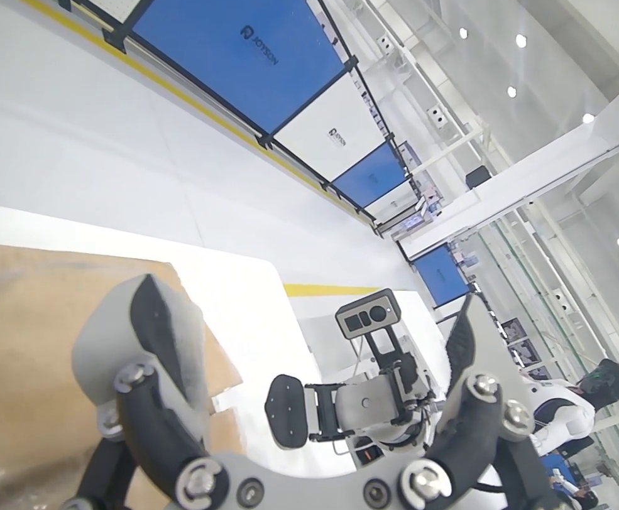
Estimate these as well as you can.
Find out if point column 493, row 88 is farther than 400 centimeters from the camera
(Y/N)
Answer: Y
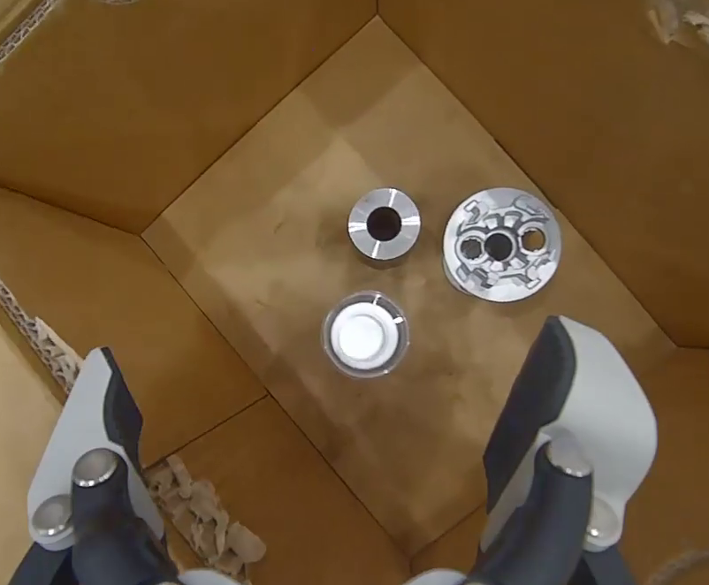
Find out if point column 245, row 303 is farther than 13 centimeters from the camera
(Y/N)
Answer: Y
